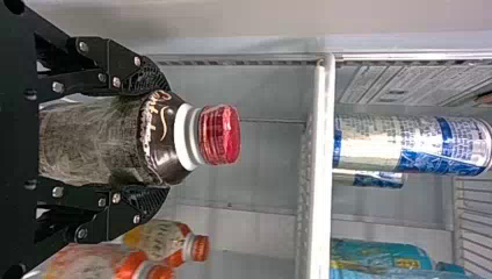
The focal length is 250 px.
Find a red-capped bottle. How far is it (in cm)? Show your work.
Pixel: (118, 140)
Edges: (139, 97), (139, 183)
Apparent size = 183 - 97 = 86 px
Real size ≈ 4.7 cm
Distance from the camera = focal length * real size / apparent size = 250 * 4.7 / 86 = 13.7 cm
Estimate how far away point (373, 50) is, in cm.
21.9
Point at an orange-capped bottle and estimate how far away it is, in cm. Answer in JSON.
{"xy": [163, 237], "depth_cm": 37.4}
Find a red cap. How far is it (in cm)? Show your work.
Pixel: (219, 130)
Edges: (219, 106), (219, 164)
Apparent size = 164 - 106 = 58 px
Real size ≈ 3.1 cm
Distance from the camera = focal length * real size / apparent size = 250 * 3.1 / 58 = 13.4 cm
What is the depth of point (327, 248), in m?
0.177
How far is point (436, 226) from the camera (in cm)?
47.2
